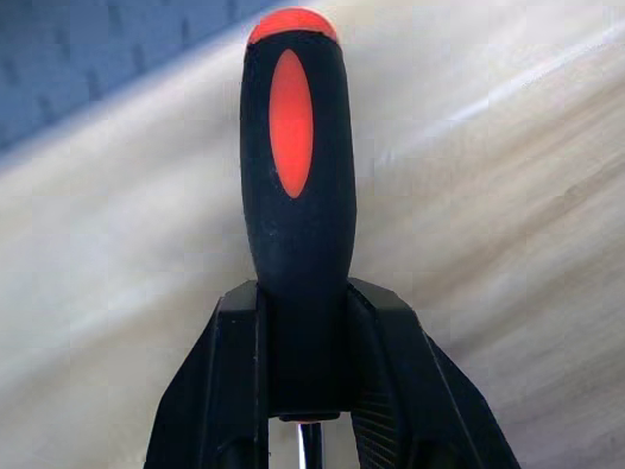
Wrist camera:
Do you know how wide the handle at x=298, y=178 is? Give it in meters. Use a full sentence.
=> The width of the handle at x=298, y=178 is 0.021 m.
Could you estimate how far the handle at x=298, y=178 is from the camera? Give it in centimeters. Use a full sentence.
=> Along the camera's viewing axis, the handle at x=298, y=178 is 8.4 cm out.
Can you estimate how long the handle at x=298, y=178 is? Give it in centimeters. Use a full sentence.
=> The length of the handle at x=298, y=178 is about 5.8 cm.
